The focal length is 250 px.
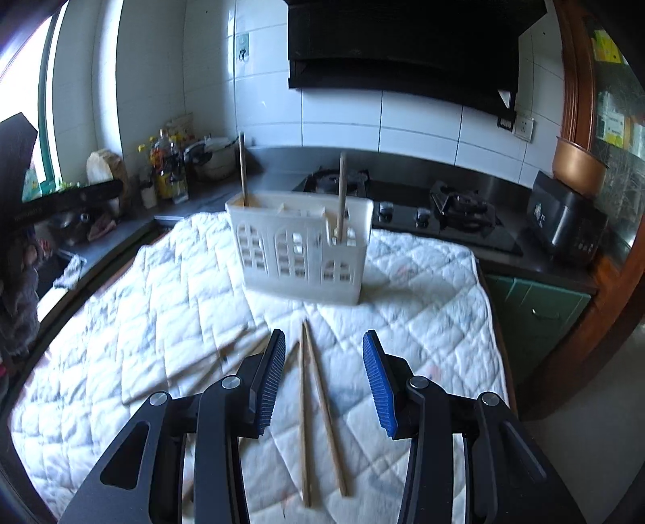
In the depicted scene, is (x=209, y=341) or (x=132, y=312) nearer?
(x=209, y=341)

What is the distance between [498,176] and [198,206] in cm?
120.3

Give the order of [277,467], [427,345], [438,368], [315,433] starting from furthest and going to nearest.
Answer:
[427,345]
[438,368]
[315,433]
[277,467]

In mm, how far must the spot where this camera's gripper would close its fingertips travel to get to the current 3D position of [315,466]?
162

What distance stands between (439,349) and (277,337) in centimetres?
26.7

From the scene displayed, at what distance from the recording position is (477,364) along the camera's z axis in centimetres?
27.0

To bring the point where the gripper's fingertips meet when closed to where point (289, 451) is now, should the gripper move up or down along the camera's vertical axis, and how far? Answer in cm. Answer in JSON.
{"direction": "down", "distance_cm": 14.1}

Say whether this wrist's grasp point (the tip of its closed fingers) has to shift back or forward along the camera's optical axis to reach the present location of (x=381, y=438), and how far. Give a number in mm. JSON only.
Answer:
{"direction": "forward", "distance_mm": 82}

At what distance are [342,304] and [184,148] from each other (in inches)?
42.98

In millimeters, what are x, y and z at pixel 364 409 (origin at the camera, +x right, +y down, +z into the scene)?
(47, 147, 241)

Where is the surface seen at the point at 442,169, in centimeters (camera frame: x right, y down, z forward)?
(49.0, -42.6, 86.2)

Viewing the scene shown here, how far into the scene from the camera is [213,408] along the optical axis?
0.206 feet

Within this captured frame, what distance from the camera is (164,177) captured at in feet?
2.47

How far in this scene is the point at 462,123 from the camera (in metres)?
0.74

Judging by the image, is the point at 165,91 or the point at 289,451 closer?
the point at 289,451

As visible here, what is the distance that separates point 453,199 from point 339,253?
1.893ft

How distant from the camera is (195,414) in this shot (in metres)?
0.07

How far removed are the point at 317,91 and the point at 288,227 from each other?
861 mm

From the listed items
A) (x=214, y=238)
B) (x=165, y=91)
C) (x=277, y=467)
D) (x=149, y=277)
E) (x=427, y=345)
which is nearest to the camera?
(x=277, y=467)

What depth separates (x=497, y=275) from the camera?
532mm

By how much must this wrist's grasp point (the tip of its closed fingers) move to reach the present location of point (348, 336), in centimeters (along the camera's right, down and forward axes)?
(3.4, 4.6, 19.3)

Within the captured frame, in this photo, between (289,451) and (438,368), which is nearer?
(289,451)

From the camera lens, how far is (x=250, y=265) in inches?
14.32

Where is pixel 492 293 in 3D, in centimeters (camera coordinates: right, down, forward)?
(46.6, 5.2, 56.2)

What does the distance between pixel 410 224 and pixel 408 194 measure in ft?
0.87

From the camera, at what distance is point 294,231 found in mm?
302

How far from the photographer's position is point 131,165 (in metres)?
0.75
